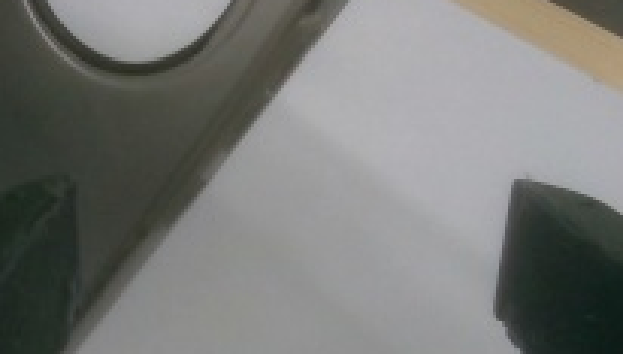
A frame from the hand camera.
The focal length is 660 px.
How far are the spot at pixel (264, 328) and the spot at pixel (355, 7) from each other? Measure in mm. 221 mm
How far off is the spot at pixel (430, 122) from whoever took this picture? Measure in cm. 31.9 cm
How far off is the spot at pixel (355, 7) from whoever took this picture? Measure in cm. 38.2 cm
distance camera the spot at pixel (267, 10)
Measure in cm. 9.0 cm
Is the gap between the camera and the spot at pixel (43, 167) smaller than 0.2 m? yes
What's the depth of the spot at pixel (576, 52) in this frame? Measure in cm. 42.4 cm
